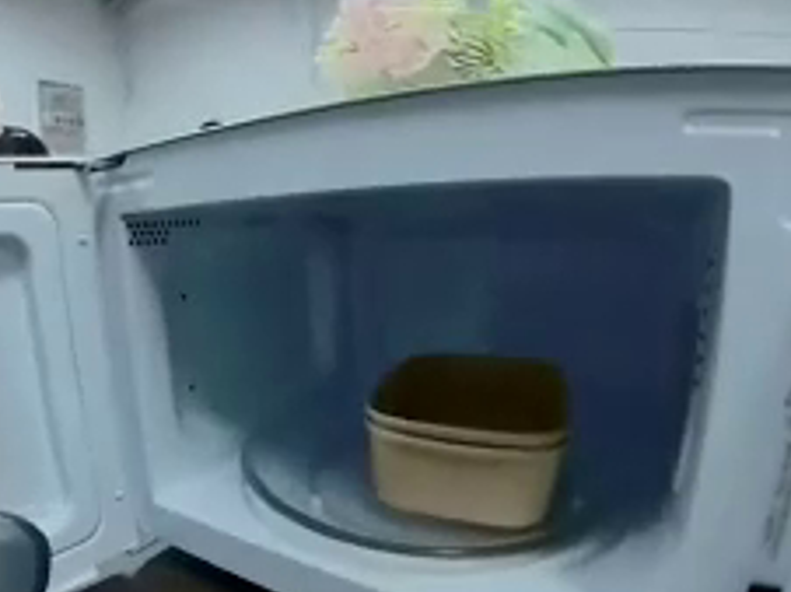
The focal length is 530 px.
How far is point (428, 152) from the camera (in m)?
0.17
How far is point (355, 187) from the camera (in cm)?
19.3
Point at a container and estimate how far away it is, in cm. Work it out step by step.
Pixel: (467, 432)
Edges: (369, 441), (565, 441)
Size in the image = 565 - 369 = 196 px
Physical size ≈ 10.0 cm
Depth = focal length · physical size / size in the image = 530 · 10.0 / 196 = 27.0 cm
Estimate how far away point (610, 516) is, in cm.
27.7
